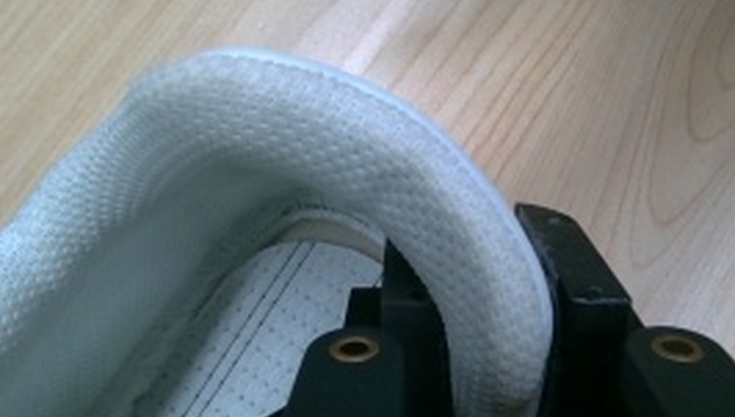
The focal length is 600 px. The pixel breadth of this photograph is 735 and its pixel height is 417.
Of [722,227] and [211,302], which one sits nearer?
[211,302]

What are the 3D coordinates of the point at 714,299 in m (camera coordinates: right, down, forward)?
(0.098, 0.026, 0.160)

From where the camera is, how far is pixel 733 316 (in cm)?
15.9

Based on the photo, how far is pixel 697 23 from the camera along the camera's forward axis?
0.18 m

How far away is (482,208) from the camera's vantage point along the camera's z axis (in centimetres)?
7.4

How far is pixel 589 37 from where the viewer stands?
179mm

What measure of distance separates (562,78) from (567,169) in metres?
0.03

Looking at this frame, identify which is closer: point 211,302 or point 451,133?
point 211,302

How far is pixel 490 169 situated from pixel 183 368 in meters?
0.09

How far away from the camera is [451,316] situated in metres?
0.07

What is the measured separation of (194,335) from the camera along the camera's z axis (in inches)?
5.53

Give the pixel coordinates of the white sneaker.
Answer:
(244, 194)

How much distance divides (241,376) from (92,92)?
0.283 feet

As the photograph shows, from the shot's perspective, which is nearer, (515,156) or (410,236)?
(410,236)

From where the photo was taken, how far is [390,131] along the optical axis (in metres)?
0.07

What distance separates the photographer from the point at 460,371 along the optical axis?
0.252ft

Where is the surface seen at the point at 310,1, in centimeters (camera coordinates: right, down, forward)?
(-1.6, -5.9, 17.7)
